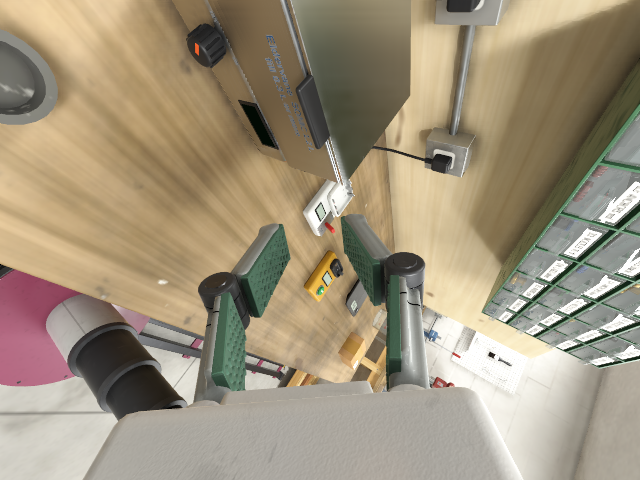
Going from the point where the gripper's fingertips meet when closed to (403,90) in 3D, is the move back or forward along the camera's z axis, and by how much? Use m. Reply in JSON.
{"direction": "forward", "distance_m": 0.189}

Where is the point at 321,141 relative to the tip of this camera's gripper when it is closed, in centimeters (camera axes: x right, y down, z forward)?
(0.4, -9.2, 9.5)

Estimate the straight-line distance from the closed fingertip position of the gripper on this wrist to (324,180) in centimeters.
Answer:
41.2

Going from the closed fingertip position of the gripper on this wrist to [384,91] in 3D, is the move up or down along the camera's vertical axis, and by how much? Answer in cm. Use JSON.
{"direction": "up", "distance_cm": 16.7}

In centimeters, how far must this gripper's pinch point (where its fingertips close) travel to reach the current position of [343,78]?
17.0

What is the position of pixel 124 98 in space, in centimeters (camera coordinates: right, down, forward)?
(-17.1, -12.4, 24.7)

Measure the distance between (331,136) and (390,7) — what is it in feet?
0.424

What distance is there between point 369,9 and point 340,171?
13.8cm

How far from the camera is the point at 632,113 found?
0.861 feet

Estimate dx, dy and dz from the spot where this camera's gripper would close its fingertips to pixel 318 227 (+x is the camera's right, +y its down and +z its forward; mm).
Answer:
(0, -28, 403)

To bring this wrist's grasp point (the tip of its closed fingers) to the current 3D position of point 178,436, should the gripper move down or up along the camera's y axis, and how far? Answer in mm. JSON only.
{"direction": "down", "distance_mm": 34}

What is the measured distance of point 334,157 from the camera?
28.5cm

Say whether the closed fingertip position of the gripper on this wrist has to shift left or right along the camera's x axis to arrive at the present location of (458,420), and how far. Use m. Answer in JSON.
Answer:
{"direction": "right", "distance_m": 0.028}

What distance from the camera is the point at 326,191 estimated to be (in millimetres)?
538

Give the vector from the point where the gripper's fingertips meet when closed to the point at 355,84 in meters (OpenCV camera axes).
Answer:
(0.036, -0.148, 0.104)

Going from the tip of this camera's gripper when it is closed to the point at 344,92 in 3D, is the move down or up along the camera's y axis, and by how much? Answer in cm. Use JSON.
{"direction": "up", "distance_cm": 13.6}

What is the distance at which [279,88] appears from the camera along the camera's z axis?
0.813 ft

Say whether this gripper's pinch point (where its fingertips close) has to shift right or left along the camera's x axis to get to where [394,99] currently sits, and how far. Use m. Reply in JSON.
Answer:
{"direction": "right", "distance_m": 0.092}

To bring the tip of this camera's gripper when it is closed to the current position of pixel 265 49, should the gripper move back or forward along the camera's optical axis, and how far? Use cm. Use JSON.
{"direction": "forward", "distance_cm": 6.2}

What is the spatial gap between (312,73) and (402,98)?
0.606ft
